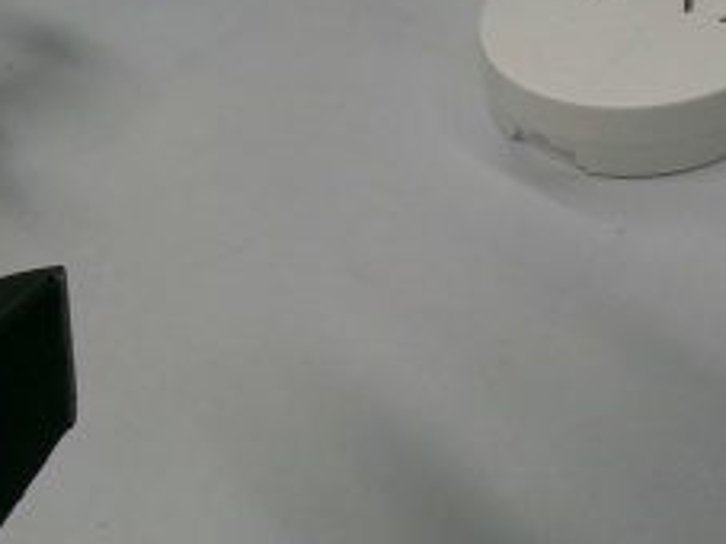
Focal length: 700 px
### Which one is more in the foreground, pixel (599, 433) or pixel (167, 472)?
pixel (599, 433)

### Which one is more in the foreground, pixel (586, 491) or pixel (599, 97)?
pixel (586, 491)

### Which one is more in the foreground, pixel (359, 43) or pixel (164, 414)?
pixel (164, 414)

### Depth of pixel (212, 260) from the viewer? Measure in millimeters.
245

### What is the distance between pixel (599, 433) and pixel (167, 472), measured point to point? Measure in millimeters.
119

